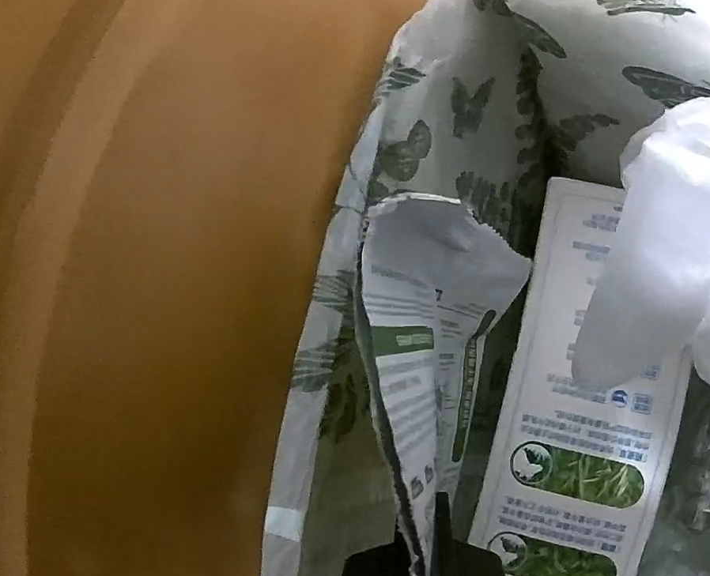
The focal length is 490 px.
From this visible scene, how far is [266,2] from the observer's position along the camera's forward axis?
0.08 m

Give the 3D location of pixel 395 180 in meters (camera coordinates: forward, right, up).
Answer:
(0.109, 0.009, 0.025)

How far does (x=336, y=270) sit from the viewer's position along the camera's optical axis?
99mm

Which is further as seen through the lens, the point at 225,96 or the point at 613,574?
the point at 613,574

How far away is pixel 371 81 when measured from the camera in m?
0.11

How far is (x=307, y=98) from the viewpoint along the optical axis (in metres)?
0.09

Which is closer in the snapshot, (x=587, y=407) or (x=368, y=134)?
(x=368, y=134)

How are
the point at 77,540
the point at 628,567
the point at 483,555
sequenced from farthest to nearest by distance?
1. the point at 628,567
2. the point at 483,555
3. the point at 77,540

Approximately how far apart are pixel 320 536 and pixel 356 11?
11.9 cm

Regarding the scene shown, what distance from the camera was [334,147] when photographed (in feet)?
0.33

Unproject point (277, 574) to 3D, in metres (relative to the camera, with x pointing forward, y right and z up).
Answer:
(0.095, -0.019, -0.063)

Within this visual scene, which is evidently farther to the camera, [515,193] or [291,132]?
[515,193]

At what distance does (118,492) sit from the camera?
65 millimetres

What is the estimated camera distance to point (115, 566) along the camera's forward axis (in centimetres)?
6.4

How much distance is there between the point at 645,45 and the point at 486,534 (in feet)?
0.54

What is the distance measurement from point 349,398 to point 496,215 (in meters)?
0.08

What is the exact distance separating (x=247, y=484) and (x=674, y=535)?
0.15 metres

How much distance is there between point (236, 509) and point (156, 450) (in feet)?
0.08

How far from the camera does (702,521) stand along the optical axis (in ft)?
0.42

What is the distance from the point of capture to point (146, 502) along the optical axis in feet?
0.23

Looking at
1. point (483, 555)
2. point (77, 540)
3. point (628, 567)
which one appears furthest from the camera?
point (628, 567)

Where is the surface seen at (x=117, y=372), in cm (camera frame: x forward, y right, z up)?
(6.5, -3.5, -1.1)
